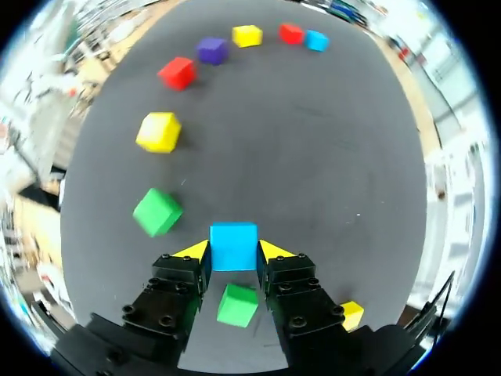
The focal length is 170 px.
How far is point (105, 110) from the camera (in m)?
0.18
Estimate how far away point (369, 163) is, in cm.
16.9
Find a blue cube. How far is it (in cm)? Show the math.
Position in the image: (233, 240)
Endpoints: (210, 246), (256, 246)
Apparent span = 256 - 210 = 46 px
Actual span ≈ 2.8 cm
Distance from the camera = focal length · actual span / apparent span = 170 · 2.8 / 46 = 10.3 cm
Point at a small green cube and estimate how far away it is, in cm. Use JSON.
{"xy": [157, 211], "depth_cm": 12.9}
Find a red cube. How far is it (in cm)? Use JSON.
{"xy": [178, 74], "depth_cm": 16.0}
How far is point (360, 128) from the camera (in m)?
0.18
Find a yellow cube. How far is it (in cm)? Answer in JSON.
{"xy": [160, 127], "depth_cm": 14.3}
